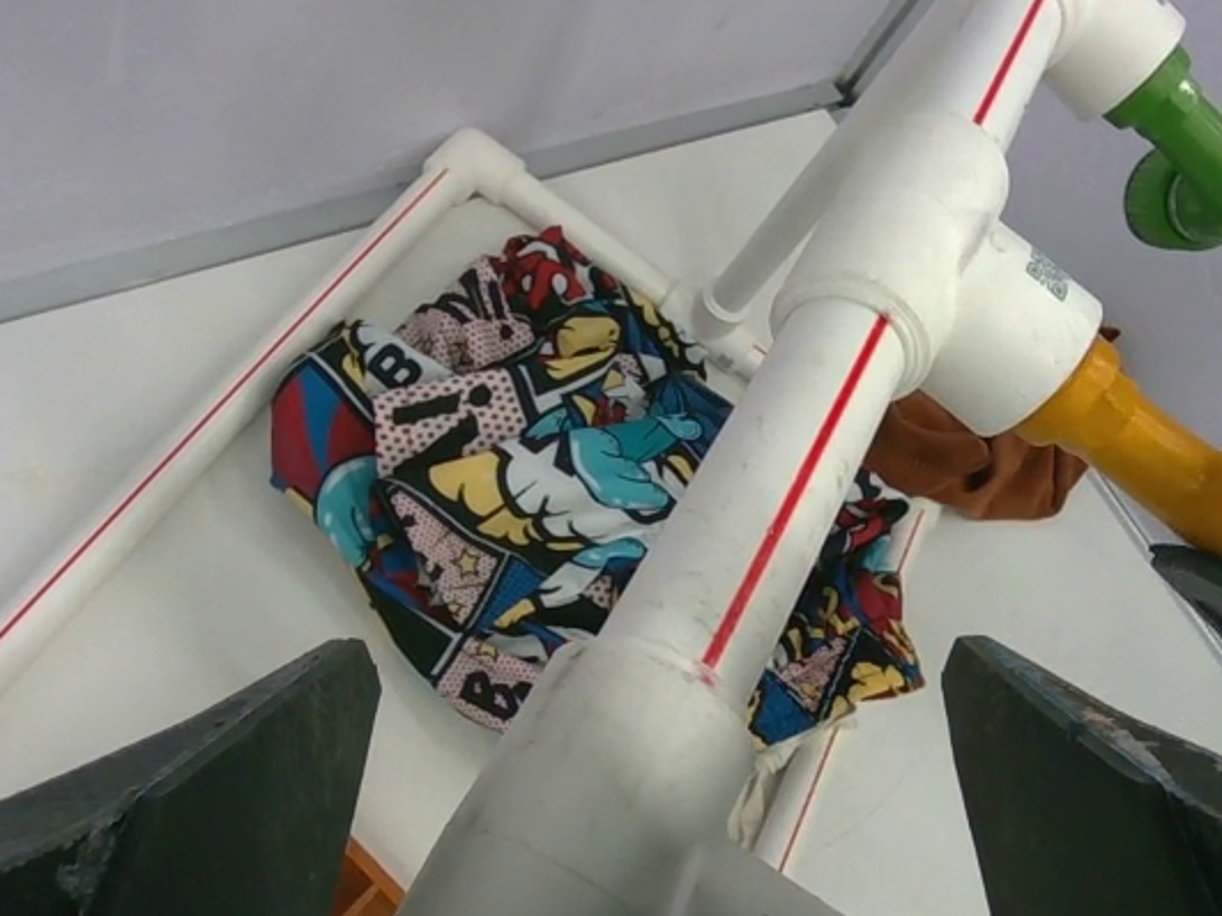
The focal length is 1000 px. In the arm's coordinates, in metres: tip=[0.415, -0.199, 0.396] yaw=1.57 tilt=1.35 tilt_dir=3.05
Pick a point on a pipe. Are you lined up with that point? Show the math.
Pipe: at (831, 413)
Where the gripper would land if lowered straight down: (656, 654)
Error right in the picture ≈ 0.030 m
Error up in the picture ≈ 0.046 m
Picture right, in the arm's axes = (cos(yaw), sin(yaw)) = (cos(1.57), sin(1.57)) = (0.001, 1.000)
Picture up, in the arm's axes = (-sin(yaw), cos(yaw)) = (-1.000, 0.001)
Move = error right × picture right + error up × picture up = 0.030 × (0.001, 1.000) + 0.046 × (-1.000, 0.001) = (-0.046, 0.030) m
New position = tip + move = (0.415, -0.199) + (-0.046, 0.030) = (0.369, -0.169) m
Distance to move = √((-0.046)² + 0.030²) = 0.055 m
Lined up (within 0.02 m)? 0.055 ≥ 0.02, so no
